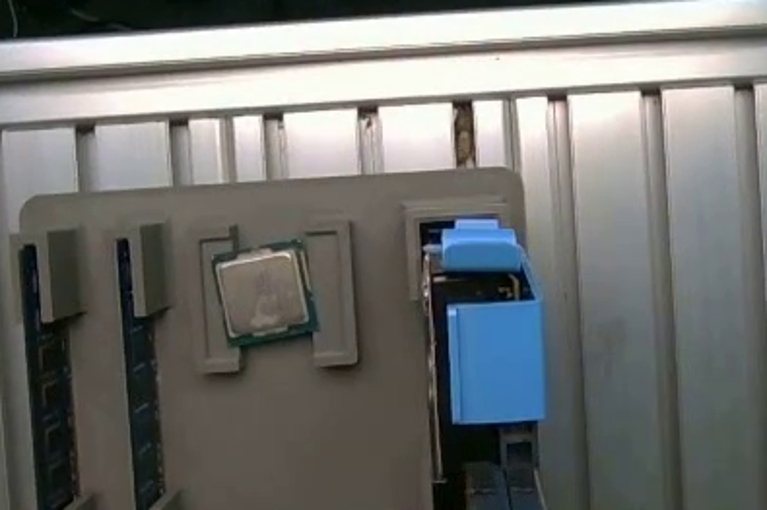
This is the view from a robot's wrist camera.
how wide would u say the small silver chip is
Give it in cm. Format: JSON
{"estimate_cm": 3.5}
